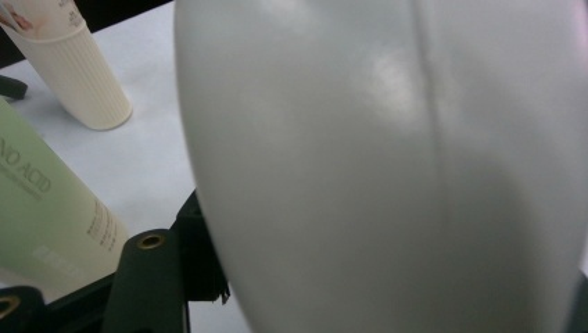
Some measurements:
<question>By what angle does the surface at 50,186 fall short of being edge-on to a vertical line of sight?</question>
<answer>1°.</answer>
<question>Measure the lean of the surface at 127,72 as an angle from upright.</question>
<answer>90°.</answer>
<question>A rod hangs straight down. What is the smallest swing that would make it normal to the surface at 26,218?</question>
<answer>87°.</answer>
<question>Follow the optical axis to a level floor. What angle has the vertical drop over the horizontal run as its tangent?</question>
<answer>53°.</answer>
